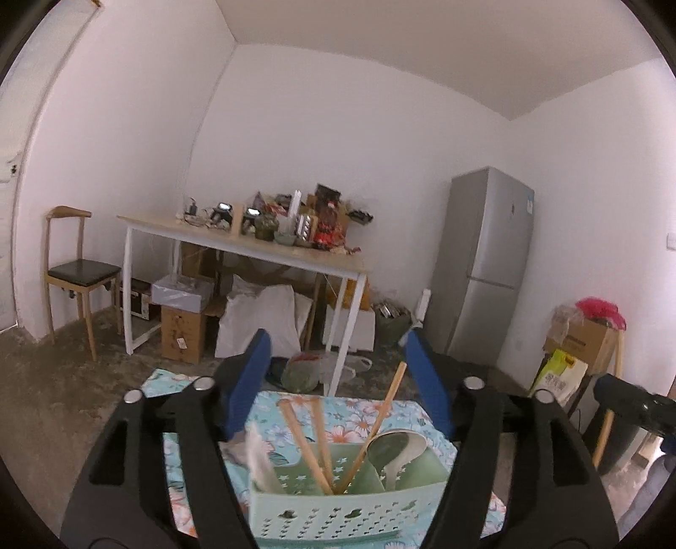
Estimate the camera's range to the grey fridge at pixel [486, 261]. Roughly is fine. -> 174 cm
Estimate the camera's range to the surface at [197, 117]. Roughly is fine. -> 193 cm
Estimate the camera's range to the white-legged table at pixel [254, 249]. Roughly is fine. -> 96 cm
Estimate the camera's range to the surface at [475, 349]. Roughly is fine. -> 184 cm
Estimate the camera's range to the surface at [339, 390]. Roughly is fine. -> 131 cm
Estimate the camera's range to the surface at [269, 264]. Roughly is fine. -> 197 cm
